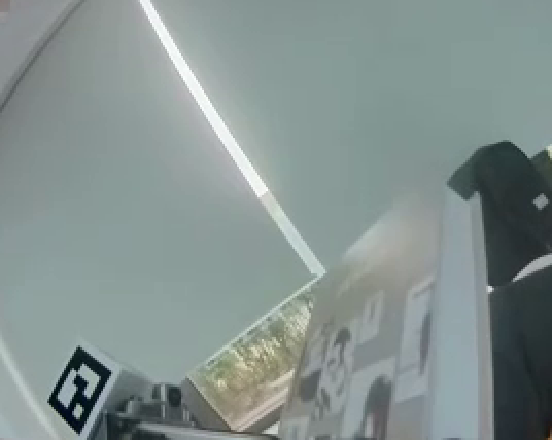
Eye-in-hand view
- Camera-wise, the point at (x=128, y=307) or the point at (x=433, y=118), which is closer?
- The point at (x=433, y=118).
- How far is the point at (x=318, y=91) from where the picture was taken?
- Approximately 1.018m.
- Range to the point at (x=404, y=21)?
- Approximately 0.947m.
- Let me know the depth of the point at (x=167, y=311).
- Approximately 1.161m.
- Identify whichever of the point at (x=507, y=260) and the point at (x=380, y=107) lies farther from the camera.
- The point at (x=380, y=107).
